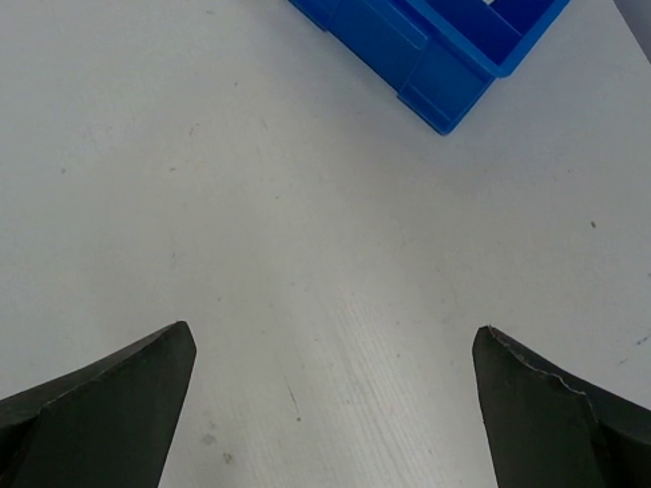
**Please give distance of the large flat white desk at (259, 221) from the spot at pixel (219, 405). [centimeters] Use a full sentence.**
The distance from the large flat white desk at (259, 221) to the spot at pixel (219, 405) is 12.7 cm.

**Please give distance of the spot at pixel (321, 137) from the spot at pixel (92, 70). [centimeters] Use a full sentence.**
The distance from the spot at pixel (321, 137) to the spot at pixel (92, 70) is 16.5 cm.

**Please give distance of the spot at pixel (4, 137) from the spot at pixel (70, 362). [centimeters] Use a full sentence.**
The distance from the spot at pixel (4, 137) to the spot at pixel (70, 362) is 14.9 cm.

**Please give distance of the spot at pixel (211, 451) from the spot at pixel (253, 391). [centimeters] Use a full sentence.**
The distance from the spot at pixel (211, 451) to the spot at pixel (253, 391) is 4.2 cm.

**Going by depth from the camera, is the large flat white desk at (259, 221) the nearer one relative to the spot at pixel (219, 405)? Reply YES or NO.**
NO

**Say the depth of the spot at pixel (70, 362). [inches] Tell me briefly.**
The spot at pixel (70, 362) sits 11.7 in from the camera.

